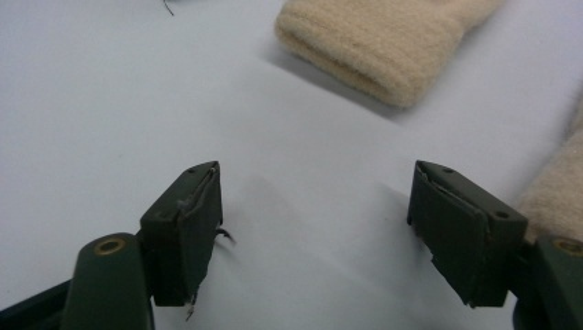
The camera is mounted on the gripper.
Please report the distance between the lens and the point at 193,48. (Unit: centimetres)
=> 15
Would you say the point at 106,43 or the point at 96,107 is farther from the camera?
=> point at 106,43
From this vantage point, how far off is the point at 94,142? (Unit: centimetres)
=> 13
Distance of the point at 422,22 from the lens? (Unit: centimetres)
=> 13
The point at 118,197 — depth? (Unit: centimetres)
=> 11
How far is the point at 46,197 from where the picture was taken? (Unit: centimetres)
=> 11
